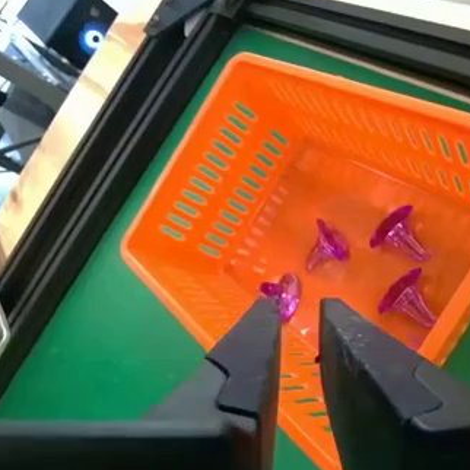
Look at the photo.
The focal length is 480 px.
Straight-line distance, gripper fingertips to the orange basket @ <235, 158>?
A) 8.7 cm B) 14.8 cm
B

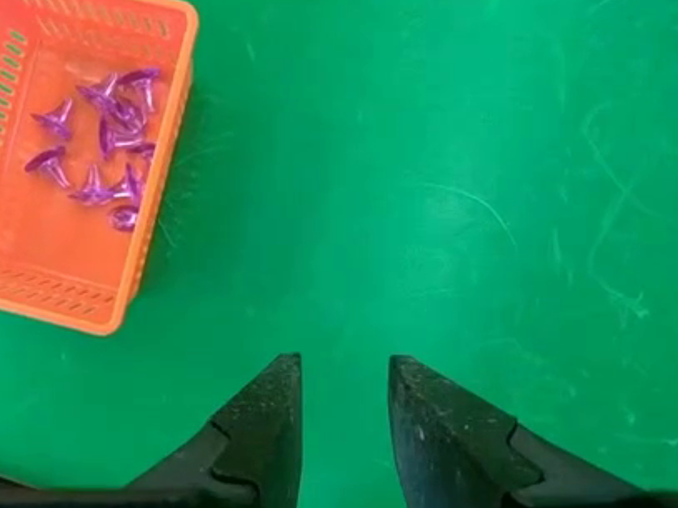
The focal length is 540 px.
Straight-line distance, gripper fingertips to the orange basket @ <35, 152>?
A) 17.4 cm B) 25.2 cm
B

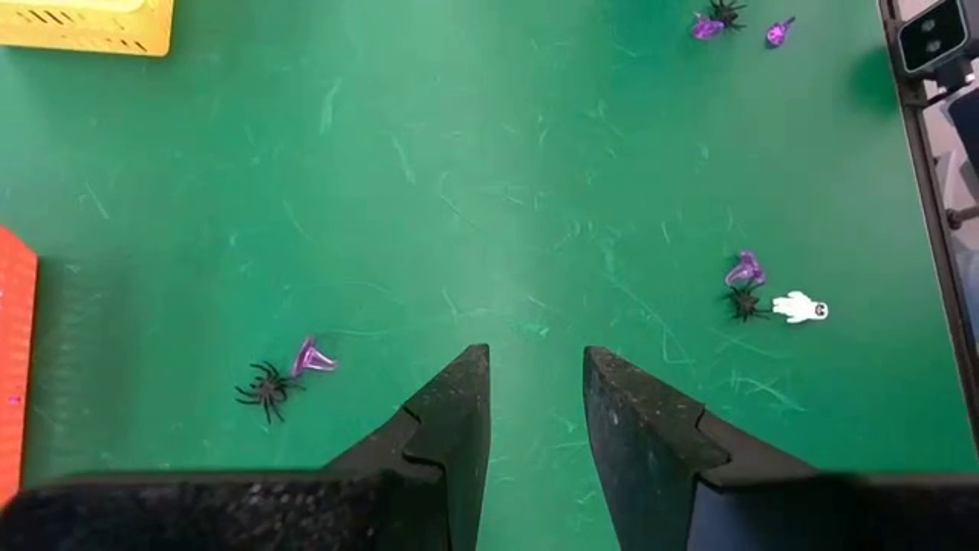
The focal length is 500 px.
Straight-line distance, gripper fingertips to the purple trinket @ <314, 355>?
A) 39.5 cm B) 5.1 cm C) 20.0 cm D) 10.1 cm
C

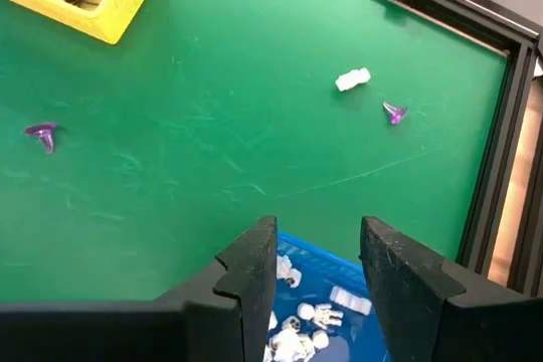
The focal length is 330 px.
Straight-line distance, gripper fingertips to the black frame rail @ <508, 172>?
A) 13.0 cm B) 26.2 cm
B

